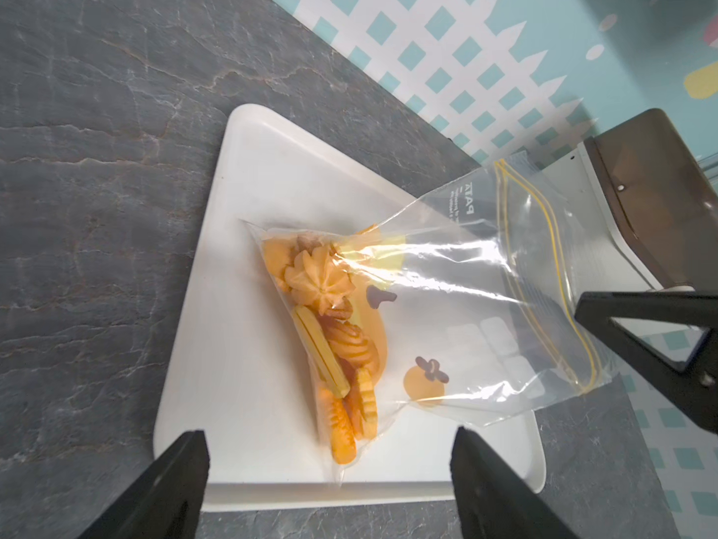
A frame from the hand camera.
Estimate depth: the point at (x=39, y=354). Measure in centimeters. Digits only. 13.9
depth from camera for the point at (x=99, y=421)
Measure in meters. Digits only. 0.146
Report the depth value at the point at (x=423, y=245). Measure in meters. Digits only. 0.223
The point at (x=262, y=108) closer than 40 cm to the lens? Yep.
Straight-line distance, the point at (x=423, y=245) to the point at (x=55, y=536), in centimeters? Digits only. 22.6
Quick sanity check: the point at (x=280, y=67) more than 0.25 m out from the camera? Yep.
